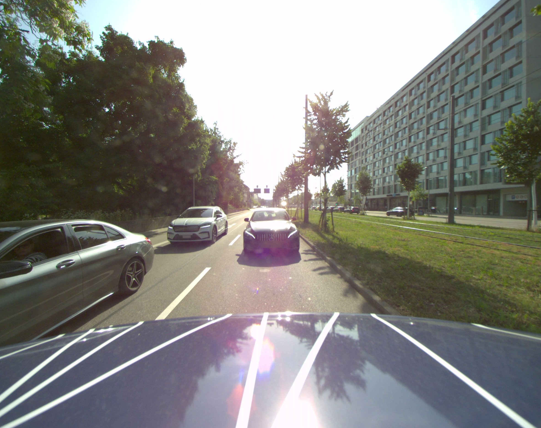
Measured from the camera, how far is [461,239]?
937 centimetres

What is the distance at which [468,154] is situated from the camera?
36709mm

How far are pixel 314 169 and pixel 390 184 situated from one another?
58322mm

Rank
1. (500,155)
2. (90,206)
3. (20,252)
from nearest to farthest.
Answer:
(20,252)
(90,206)
(500,155)

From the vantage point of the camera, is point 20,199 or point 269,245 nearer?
point 269,245

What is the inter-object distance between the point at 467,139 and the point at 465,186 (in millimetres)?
8133

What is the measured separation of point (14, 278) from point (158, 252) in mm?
5637

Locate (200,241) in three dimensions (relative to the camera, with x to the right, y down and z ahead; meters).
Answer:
(-2.73, 1.06, 8.04)

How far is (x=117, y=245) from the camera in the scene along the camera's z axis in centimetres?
368

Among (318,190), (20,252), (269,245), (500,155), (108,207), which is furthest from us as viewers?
(318,190)

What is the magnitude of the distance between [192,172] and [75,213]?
345 inches

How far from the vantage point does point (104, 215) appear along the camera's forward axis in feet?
36.0

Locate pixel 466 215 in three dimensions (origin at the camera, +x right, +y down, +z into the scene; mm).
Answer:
(33332, 146, 36331)

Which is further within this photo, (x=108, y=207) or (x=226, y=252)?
(x=108, y=207)

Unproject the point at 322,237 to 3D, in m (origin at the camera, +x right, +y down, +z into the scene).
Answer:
(2.38, 1.10, 9.75)

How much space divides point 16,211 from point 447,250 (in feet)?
49.4

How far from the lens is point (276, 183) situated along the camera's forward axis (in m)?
50.6

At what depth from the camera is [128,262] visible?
369cm

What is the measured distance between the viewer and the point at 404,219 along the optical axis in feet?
70.3

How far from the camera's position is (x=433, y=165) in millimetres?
45173

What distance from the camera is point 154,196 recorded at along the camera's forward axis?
1836 cm

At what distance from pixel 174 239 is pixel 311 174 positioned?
296 inches
